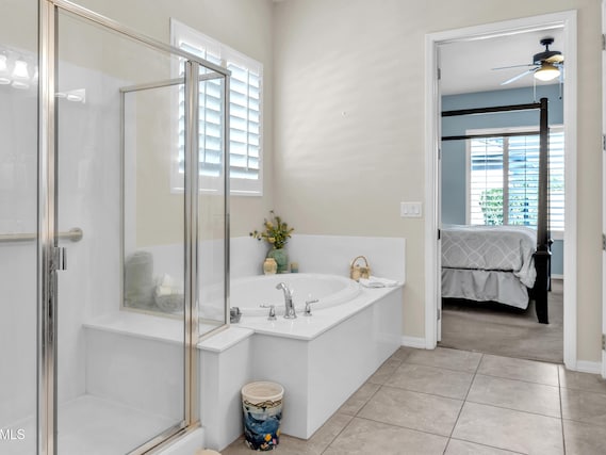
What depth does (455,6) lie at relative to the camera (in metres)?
3.42

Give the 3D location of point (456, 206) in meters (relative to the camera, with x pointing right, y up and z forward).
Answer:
(2.34, 0.33, 7.35)

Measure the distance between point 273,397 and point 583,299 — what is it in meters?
2.17

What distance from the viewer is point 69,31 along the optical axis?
1483 mm

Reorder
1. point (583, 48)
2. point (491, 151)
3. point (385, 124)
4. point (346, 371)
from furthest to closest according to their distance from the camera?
point (491, 151) → point (385, 124) → point (583, 48) → point (346, 371)

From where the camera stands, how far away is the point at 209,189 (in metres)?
2.15

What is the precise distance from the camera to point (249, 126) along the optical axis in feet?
12.5

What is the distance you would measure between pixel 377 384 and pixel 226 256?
4.10 feet

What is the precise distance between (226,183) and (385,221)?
69.7 inches

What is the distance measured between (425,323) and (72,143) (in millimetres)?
2792

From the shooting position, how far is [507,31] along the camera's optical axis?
3.27 m

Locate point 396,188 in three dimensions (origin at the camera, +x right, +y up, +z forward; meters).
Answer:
(0.71, 0.30, 3.66)

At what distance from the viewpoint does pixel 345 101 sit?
3841 mm

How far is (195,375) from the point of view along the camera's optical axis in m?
2.03

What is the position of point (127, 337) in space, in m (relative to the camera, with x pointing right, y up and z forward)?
(-0.67, -0.42, 1.80)

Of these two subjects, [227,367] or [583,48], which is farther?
[583,48]

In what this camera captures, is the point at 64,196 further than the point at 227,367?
No

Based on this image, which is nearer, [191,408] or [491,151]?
[191,408]

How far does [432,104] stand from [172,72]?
2.19 metres

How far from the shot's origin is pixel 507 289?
456 centimetres

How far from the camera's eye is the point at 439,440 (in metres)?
2.14

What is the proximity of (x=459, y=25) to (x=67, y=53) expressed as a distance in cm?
282

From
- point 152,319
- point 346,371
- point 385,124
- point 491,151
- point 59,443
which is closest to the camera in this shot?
point 59,443
